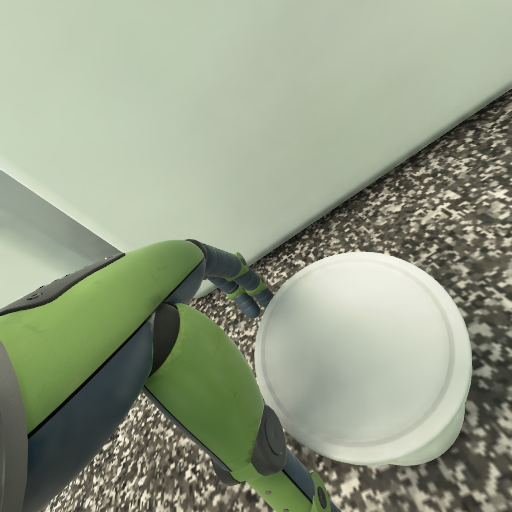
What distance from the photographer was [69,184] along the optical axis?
0.761 ft

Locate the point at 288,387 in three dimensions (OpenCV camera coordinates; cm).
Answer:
(1.7, 6.7, 13.4)

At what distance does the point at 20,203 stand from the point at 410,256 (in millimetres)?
434

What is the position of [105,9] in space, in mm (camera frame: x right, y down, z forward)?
(-99, -163, 173)

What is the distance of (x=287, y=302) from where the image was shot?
166 mm

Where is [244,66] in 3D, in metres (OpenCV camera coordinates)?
(-0.009, -0.152, 0.209)

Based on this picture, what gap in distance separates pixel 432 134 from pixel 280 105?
0.592 feet

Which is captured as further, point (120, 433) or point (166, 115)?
point (120, 433)

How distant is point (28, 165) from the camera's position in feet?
0.709

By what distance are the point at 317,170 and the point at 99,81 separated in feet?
0.673

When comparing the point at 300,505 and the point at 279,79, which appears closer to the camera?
the point at 300,505

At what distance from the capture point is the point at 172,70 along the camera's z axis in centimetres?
20.0

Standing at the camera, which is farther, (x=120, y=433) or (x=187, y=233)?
(x=120, y=433)

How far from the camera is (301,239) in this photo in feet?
1.106

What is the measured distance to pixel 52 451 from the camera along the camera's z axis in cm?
4.6

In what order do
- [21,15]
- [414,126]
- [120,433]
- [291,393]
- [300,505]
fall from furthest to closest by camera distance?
[120,433]
[414,126]
[21,15]
[291,393]
[300,505]

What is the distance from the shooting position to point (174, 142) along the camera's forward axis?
0.231m

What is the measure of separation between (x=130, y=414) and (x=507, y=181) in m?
0.470

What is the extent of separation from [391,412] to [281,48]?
25.2 cm

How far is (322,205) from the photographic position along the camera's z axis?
1.016 ft

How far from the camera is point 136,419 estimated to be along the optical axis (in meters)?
0.312

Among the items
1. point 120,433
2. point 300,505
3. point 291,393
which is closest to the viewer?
point 300,505

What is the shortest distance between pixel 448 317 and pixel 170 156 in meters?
0.234
